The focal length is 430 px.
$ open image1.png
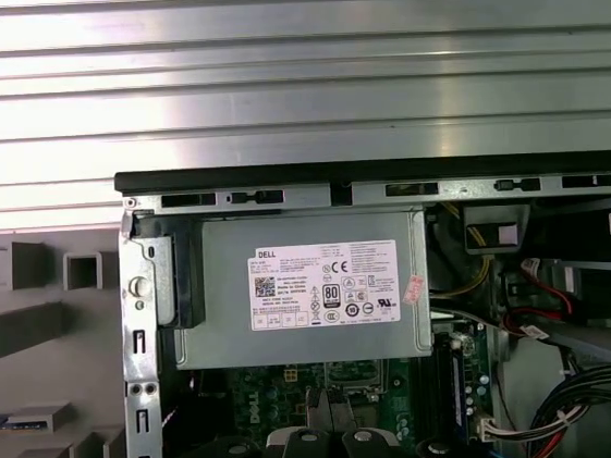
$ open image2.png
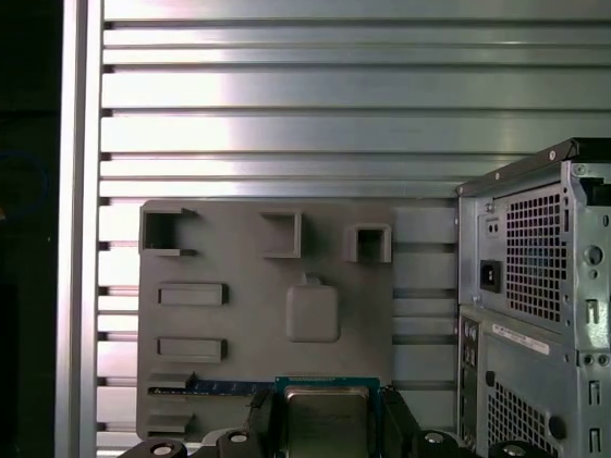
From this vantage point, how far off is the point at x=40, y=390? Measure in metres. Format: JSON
{"result_m": 1.206}

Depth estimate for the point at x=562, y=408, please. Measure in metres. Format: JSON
{"result_m": 0.210}

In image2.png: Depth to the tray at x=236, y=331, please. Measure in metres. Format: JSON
{"result_m": 0.367}

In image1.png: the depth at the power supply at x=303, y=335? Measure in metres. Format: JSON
{"result_m": 0.222}

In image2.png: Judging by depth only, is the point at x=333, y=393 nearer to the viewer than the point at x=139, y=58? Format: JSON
{"result": true}

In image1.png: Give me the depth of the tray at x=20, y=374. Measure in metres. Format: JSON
{"result_m": 0.363}

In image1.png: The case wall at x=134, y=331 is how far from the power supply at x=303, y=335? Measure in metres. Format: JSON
{"result_m": 0.083}

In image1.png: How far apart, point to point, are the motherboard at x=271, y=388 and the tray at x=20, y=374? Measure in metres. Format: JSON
{"result_m": 0.218}

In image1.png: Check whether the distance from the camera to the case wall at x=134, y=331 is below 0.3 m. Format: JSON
{"result": true}

